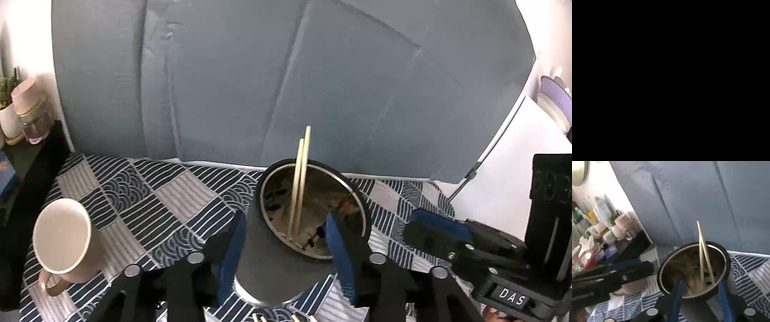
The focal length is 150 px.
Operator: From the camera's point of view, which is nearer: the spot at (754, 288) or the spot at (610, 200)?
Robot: the spot at (754, 288)
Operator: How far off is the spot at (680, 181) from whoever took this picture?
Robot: roughly 13.4 inches
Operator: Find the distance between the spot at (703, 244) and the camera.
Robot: roughly 8.6 inches
